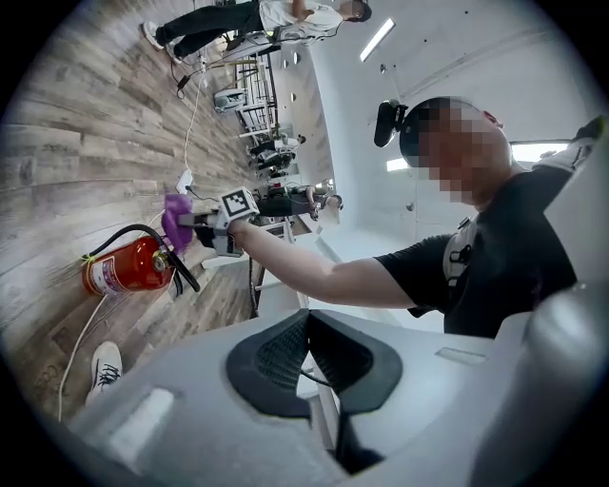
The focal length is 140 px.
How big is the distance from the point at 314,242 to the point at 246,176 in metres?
2.25

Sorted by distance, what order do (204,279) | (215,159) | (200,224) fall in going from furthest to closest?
1. (215,159)
2. (204,279)
3. (200,224)

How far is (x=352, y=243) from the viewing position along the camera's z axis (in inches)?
114.58

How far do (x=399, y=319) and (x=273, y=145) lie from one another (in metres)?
4.28

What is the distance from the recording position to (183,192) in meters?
0.82

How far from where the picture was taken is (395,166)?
2.27 metres

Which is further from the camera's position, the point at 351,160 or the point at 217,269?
the point at 351,160

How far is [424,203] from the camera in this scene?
2.09 metres

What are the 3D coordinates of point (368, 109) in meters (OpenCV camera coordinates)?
(1.677, -3.493, 2.960)

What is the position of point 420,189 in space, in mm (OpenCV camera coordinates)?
(2043, -874, 2142)

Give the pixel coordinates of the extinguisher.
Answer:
(125, 268)

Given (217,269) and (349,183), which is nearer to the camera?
(217,269)

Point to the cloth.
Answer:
(175,206)

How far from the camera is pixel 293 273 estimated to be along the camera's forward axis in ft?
0.96

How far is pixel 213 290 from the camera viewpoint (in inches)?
40.48

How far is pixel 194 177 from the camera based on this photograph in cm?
101.5

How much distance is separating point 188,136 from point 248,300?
75.13 inches

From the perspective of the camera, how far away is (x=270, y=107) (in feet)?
9.57

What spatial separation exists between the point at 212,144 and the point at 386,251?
305.1 centimetres
